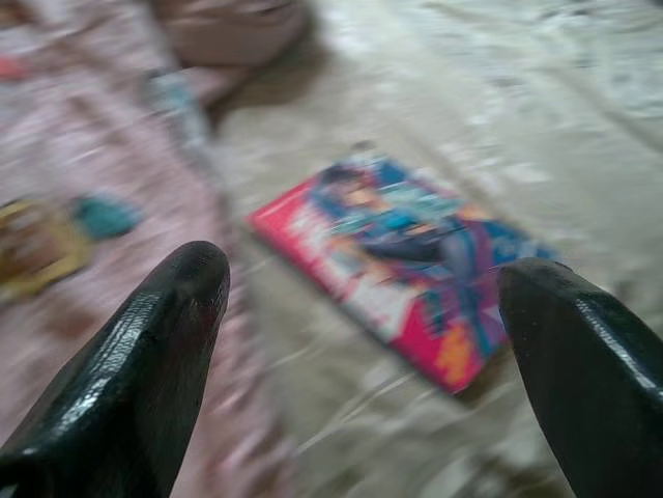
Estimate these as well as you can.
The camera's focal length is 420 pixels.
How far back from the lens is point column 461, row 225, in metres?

0.343 metres

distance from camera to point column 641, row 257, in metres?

0.346 metres

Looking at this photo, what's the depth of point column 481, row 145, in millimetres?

430 millimetres

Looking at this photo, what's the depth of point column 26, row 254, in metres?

0.263 metres

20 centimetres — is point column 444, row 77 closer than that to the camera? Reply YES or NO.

NO

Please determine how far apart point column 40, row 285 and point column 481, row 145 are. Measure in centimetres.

40.0 centimetres

